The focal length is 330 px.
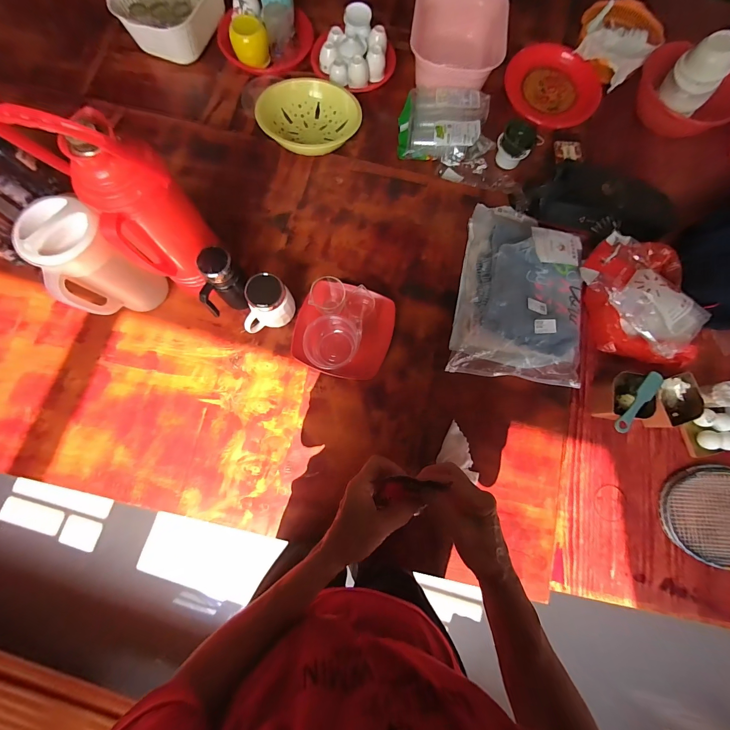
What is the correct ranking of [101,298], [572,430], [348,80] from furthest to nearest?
1. [348,80]
2. [572,430]
3. [101,298]

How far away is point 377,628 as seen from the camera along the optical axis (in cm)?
38.5

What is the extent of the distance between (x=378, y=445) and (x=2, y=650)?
135.0cm

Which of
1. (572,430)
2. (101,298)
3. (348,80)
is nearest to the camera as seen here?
(101,298)

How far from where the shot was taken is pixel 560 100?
879 millimetres

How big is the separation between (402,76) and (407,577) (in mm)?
1240

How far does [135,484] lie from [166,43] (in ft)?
3.617

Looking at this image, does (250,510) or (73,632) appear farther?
(73,632)

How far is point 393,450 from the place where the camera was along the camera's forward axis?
2.234ft

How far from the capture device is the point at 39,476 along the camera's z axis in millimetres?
653

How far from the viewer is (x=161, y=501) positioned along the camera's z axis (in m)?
0.651

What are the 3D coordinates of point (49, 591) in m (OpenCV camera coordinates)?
(-1.022, 0.734, 1.053)

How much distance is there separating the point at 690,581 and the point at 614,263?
2.215ft

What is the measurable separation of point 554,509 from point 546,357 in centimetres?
31.9

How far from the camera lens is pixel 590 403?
0.707m

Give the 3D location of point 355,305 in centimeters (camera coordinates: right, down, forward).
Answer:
(-2.2, -13.1, 72.1)

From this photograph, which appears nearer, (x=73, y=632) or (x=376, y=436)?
(x=376, y=436)

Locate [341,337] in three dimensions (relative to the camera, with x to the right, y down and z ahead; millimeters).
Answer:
(-53, -62, 745)

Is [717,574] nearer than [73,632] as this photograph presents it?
Yes

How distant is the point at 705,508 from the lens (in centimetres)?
66.9

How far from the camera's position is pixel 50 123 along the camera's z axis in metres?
0.364

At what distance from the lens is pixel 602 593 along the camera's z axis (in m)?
0.657

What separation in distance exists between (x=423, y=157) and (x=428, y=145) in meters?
0.036
